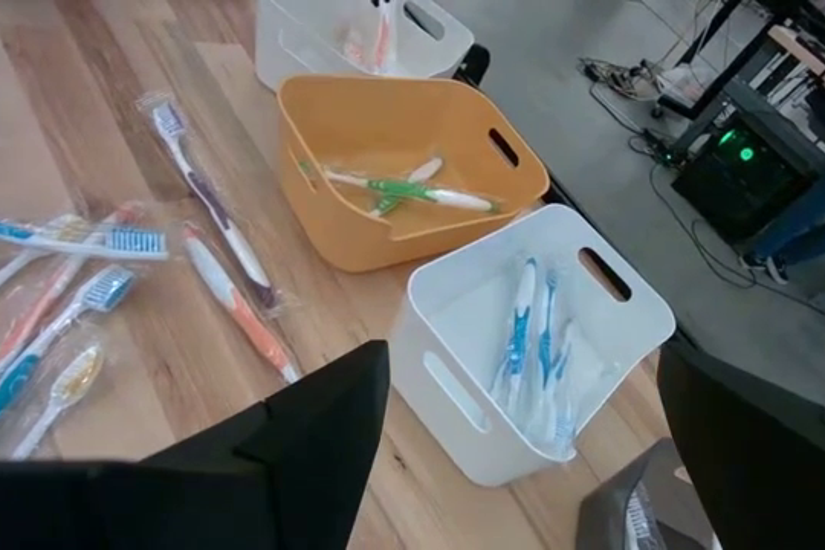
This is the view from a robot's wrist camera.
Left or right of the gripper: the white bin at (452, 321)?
left
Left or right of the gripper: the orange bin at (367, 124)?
left
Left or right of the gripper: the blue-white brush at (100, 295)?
left
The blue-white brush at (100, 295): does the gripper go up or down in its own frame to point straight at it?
down
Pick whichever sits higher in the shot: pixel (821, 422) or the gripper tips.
The gripper tips.
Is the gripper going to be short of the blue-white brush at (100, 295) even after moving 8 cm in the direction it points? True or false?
True.
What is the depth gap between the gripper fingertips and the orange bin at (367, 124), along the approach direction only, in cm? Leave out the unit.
35.4
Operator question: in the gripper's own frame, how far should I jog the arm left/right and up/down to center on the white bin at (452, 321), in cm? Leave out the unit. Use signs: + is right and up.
(-3.1, -11.2)
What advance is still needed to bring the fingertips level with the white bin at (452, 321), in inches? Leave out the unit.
9.9
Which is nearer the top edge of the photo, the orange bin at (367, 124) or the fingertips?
The orange bin at (367, 124).
